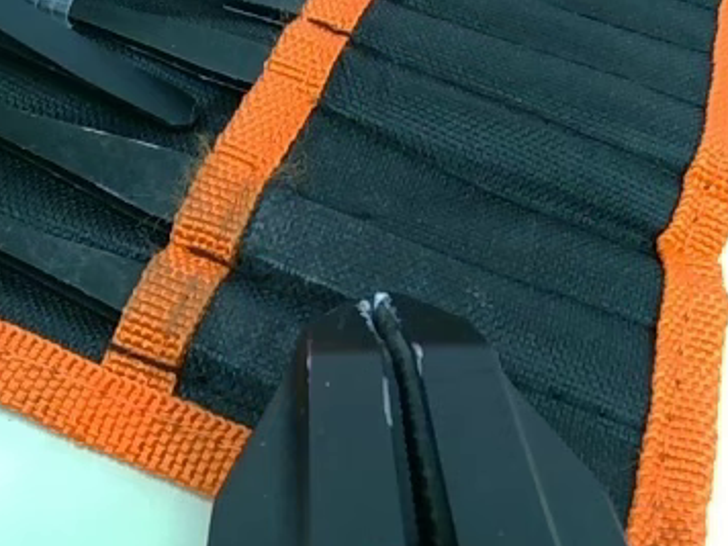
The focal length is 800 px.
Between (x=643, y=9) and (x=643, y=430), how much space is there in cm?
8.7

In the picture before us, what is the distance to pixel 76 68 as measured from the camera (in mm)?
119

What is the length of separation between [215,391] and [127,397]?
0.44 inches

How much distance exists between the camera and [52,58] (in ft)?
0.387

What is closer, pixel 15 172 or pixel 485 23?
pixel 15 172

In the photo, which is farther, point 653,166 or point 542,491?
point 653,166

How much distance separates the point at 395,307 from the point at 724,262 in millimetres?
62

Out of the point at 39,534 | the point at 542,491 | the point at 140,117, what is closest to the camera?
the point at 542,491

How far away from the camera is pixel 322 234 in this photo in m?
0.113

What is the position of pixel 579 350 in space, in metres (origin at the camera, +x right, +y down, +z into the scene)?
(0.029, 0.010, 0.111)

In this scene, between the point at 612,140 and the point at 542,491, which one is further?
the point at 612,140

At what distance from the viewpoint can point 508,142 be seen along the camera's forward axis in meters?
0.127

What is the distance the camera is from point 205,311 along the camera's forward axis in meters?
0.105

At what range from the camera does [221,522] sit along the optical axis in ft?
0.205

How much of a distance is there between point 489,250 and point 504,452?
0.056 metres

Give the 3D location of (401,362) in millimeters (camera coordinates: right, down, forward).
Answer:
(4, 9, 78)

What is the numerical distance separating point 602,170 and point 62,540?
0.305 feet

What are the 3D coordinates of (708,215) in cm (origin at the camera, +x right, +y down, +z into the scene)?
(5.2, -0.9, 12.6)

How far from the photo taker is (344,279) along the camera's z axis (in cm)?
11.0

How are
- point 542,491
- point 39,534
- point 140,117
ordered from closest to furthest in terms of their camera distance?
point 542,491, point 39,534, point 140,117

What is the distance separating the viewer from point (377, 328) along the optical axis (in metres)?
0.089

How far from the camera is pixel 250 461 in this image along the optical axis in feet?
0.225

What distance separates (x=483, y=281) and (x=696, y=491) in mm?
38
